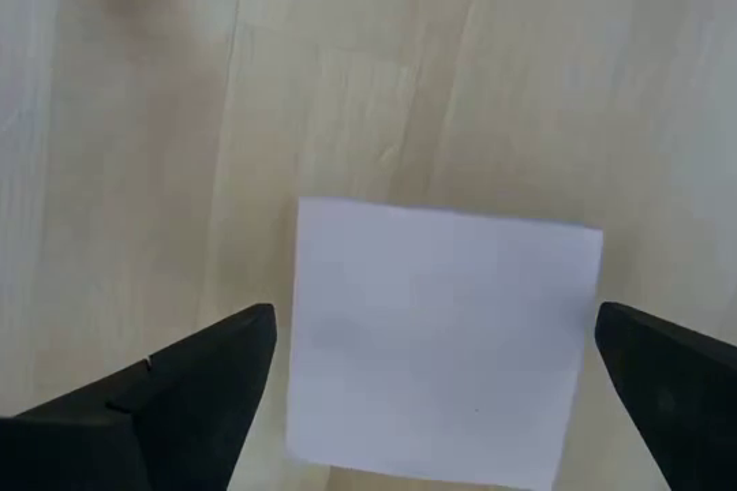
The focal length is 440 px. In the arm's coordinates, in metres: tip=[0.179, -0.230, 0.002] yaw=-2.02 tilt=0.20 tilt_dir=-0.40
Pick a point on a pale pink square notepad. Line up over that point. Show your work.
Pale pink square notepad: at (442, 341)
Where the gripper would land: (432, 326)
Offset right in the picture ~ 0.003 m
Offset up in the picture ~ -0.003 m
Picture right, in the arm's axes = (cos(yaw), sin(yaw)) = (cos(-2.02), sin(-2.02)) = (-0.434, -0.901)
Picture up, in the arm's axes = (-sin(yaw), cos(yaw)) = (0.901, -0.434)
Move = offset right * picture right + offset up * picture up = 0.003 * (-0.434, -0.901) + (-0.003) * (0.901, -0.434) = (-0.004, -0.001) m
New position = tip + move = (0.179, -0.230) + (-0.004, -0.001) = (0.175, -0.231) m
Distance to move = sqrt((-0.004)**2 + (-0.001)**2) = 0.004 m
Lined up before moving (within 0.02 m)? 0.004 < 0.02, so yes
